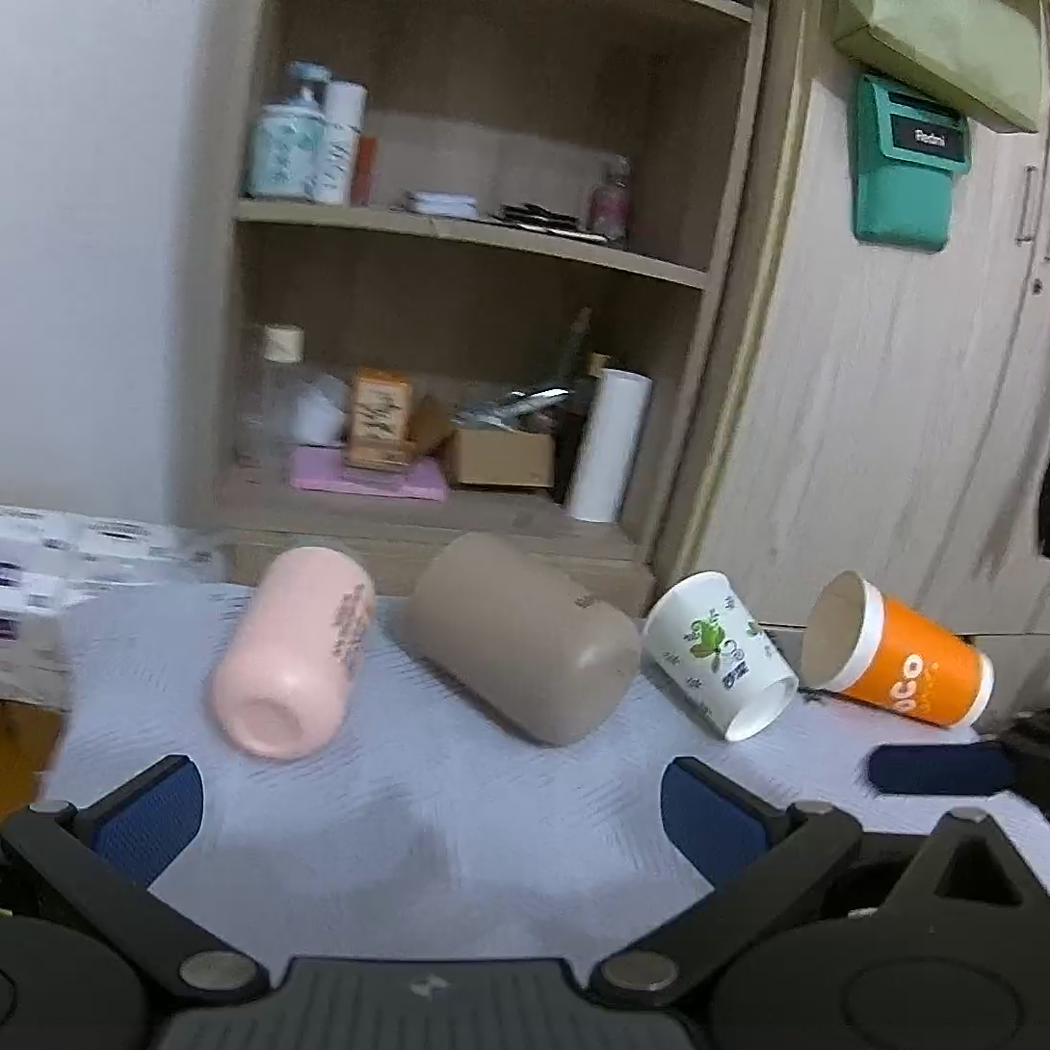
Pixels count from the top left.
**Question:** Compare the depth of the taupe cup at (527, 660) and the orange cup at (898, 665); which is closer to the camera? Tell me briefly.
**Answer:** Should be the taupe cup.

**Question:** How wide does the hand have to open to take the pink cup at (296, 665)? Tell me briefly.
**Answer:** About 2.2 in across.

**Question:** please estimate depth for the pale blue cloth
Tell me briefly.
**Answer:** Close to 11.7 in.

